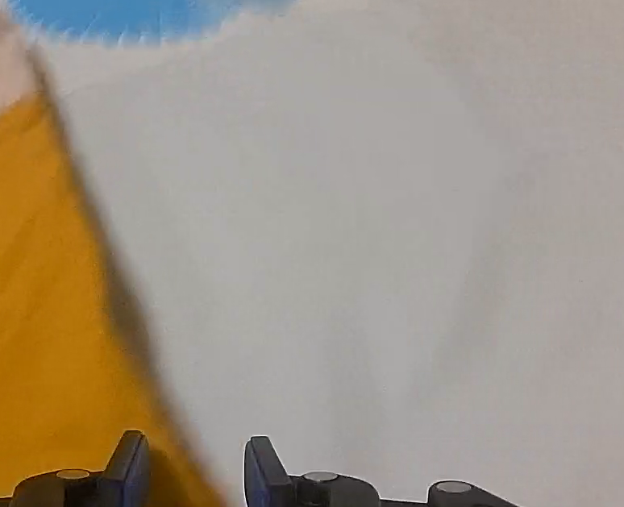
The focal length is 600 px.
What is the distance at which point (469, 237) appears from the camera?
0.926ft

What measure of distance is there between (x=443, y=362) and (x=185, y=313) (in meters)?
0.109

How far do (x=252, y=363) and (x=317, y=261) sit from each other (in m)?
0.057

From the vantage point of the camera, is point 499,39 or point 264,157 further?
point 499,39

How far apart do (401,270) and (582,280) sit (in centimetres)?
9.4

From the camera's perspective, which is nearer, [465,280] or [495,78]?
[465,280]

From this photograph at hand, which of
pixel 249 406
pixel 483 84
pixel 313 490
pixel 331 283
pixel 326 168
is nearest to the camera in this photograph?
pixel 313 490

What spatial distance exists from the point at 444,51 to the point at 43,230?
27.4 centimetres

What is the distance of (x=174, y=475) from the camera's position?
16.8 centimetres

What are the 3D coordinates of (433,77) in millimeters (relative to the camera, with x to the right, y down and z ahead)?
(75, -106, 350)

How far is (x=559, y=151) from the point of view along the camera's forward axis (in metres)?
0.324

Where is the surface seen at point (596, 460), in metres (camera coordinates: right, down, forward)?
(0.123, 0.082, 0.224)

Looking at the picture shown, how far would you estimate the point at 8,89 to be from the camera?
0.257 meters

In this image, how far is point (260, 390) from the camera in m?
0.229

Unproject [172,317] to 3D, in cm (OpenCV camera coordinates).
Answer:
(-5.8, 2.6, 24.4)

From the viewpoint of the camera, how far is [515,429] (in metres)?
0.229

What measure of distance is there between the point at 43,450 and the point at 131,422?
2.9 centimetres

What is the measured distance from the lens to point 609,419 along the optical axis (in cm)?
23.5

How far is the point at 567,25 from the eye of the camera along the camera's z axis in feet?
1.347

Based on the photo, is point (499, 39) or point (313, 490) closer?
point (313, 490)

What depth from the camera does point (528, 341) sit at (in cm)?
25.3

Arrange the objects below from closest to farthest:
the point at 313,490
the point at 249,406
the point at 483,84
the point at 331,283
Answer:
the point at 313,490
the point at 249,406
the point at 331,283
the point at 483,84

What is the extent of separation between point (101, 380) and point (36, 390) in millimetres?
21
